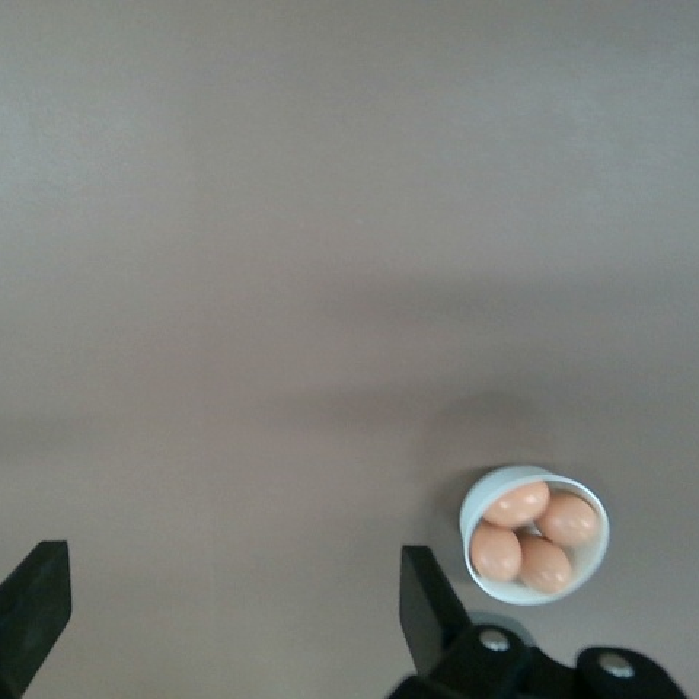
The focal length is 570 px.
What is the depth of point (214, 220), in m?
0.421
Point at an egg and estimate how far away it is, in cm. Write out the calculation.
Position in the image: (524, 503)
Endpoints: (484, 519), (550, 496)
Span in pixels = √((550 − 484)² + (519 − 496)²) = 70 px
True span ≈ 5.7 cm
Depth = focal length × true span ÷ span in pixels = 570 × 5.7 ÷ 70 = 46.4 cm
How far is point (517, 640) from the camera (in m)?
0.104
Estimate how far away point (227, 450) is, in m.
0.470
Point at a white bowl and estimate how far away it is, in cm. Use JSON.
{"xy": [586, 557], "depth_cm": 47.3}
